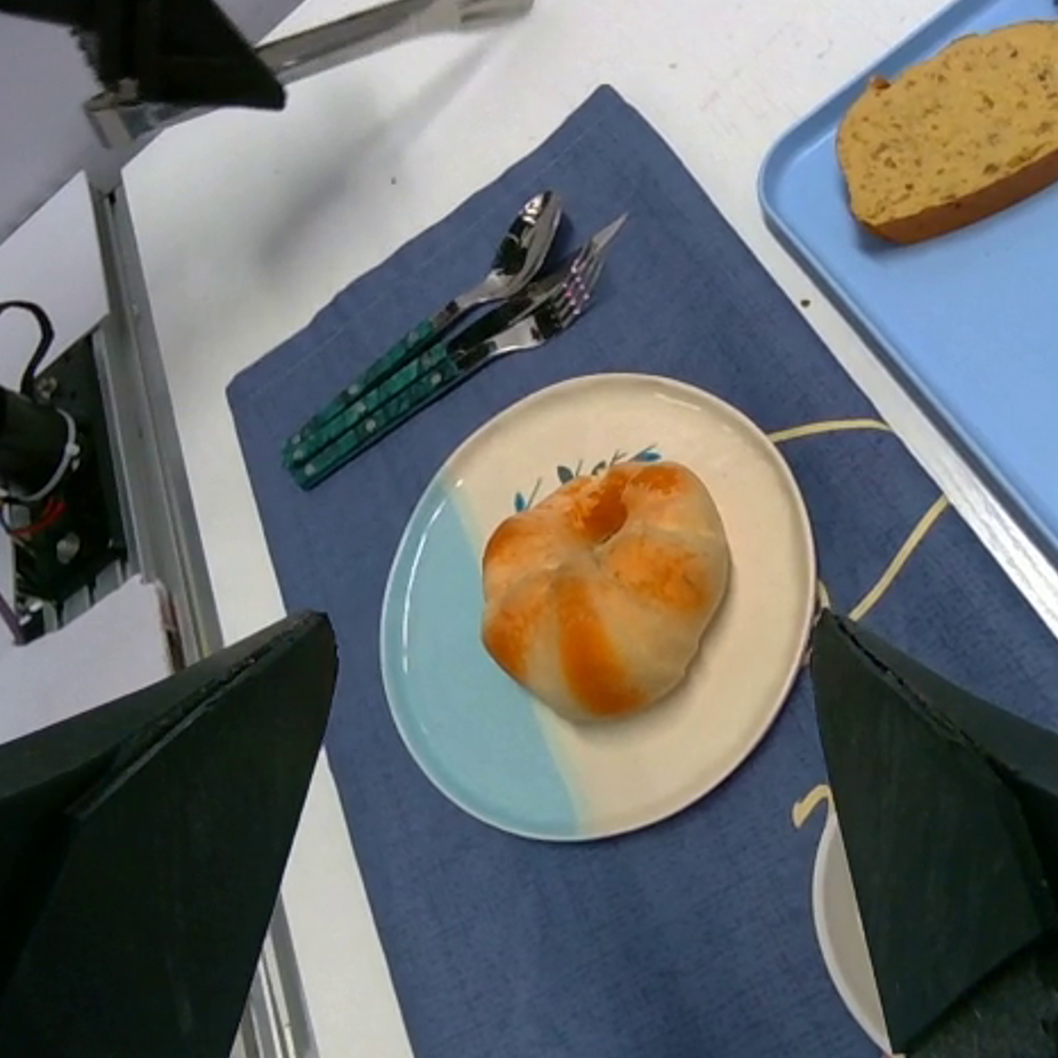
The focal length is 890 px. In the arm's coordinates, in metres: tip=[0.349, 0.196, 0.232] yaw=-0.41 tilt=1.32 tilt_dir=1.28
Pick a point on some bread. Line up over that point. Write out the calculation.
Bread: at (981, 124)
Going straight down, the gripper lands at: (828, 786)
Gap right in the picture ≈ 0.091 m
Gap up in the picture ≈ 0.255 m
Picture right, in the arm's axes = (cos(yaw), sin(yaw)) = (cos(-0.41), sin(-0.41)) = (0.917, -0.399)
Picture up, in the arm's axes = (-sin(yaw), cos(yaw)) = (0.399, 0.917)
Move = gap right * picture right + gap up * picture up = 0.091 * (0.917, -0.399) + 0.255 * (0.399, 0.917) = (0.185, 0.198) m
Goal = tip + move = (0.349, 0.196) + (0.185, 0.198) = (0.534, 0.394) m
Length of the move = sqrt(0.185^2 + 0.198^2) = 0.271 m
Lined up to begin with (within 0.02 m)? 0.271 >= 0.02, so no
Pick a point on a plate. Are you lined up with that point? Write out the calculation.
Plate: at (542, 777)
Going straight down, the gripper lands at: (828, 786)
Gap right in the picture ≈ -0.118 m
Gap up in the picture ≈ 0.009 m
Picture right, in the arm's axes = (cos(yaw), sin(yaw)) = (cos(-0.41), sin(-0.41)) = (0.917, -0.399)
Picture up, in the arm's axes = (-sin(yaw), cos(yaw)) = (0.399, 0.917)
Move = gap right * picture right + gap up * picture up = -0.118 * (0.917, -0.399) + 0.009 * (0.399, 0.917) = (-0.105, 0.055) m
Goal = tip + move = (0.349, 0.196) + (-0.105, 0.055) = (0.244, 0.251) m
Length of the move = sqrt((-0.105)^2 + 0.055^2) = 0.119 m
Lined up (within 0.02 m)? 0.119 >= 0.02, so no
